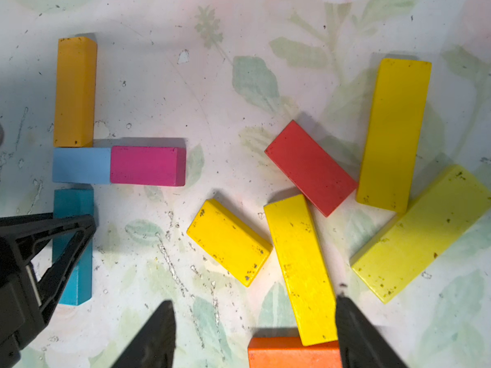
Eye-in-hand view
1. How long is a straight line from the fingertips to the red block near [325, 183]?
~0.108 meters
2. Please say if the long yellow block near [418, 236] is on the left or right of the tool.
right
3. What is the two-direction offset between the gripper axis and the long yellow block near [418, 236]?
right: 0.105 meters, down: 0.032 meters
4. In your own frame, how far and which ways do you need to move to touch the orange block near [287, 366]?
right: 0.027 meters, down: 0.118 meters, forward: 0.044 meters
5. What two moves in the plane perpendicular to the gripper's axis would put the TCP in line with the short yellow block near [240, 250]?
left: 0.005 meters, down: 0.061 meters
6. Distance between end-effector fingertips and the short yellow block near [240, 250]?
~0.104 meters
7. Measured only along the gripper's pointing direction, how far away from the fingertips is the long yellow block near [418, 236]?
~0.068 meters
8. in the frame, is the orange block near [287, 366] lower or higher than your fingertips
lower
